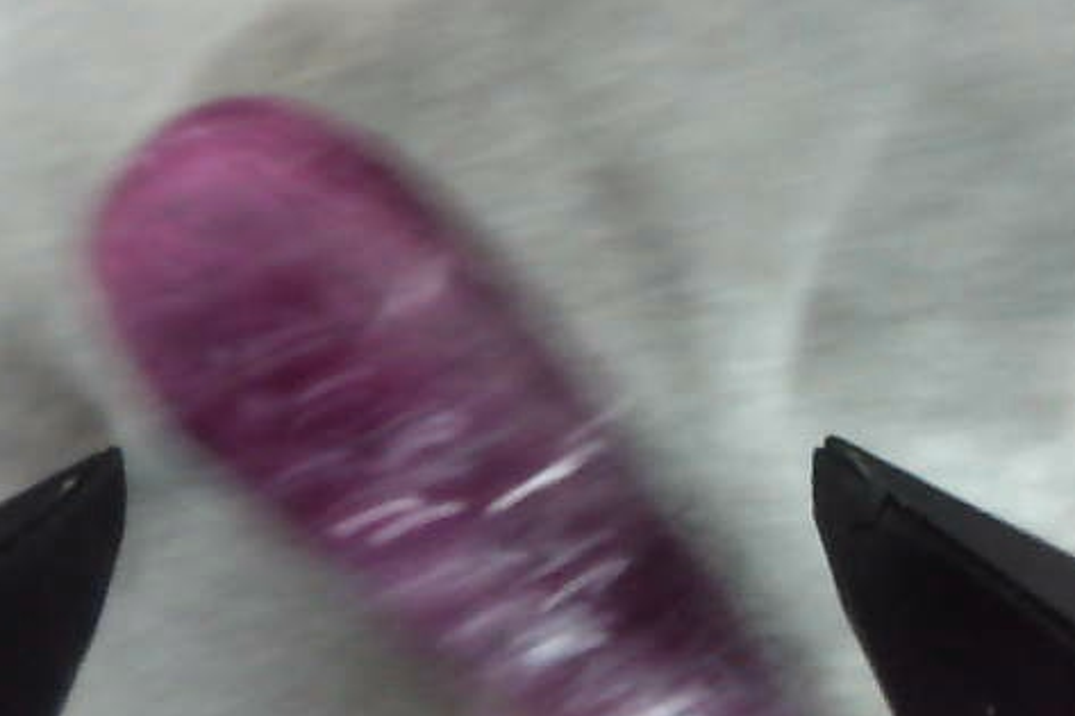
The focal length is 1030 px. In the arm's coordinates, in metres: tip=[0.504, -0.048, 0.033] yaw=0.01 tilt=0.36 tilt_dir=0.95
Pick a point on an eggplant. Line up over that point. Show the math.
Eggplant: at (432, 471)
Where the gripper would land: (471, 476)
Error right in the picture ≈ -0.009 m
Error up in the picture ≈ 0.007 m
Picture right, in the arm's axes = (cos(yaw), sin(yaw)) = (cos(0.01), sin(0.01)) = (1.000, 0.010)
Picture up, in the arm's axes = (-sin(yaw), cos(yaw)) = (-0.010, 1.000)
Move = error right × picture right + error up × picture up = -0.009 × (1.000, 0.010) + 0.007 × (-0.010, 1.000) = (-0.009, 0.007) m
Goal = tip + move = (0.504, -0.048) + (-0.009, 0.007) = (0.495, -0.041) m
Distance to move = √((-0.009)² + 0.007²) = 0.011 m
Lined up before the move (within 0.02 m)? 0.011 < 0.02, so yes
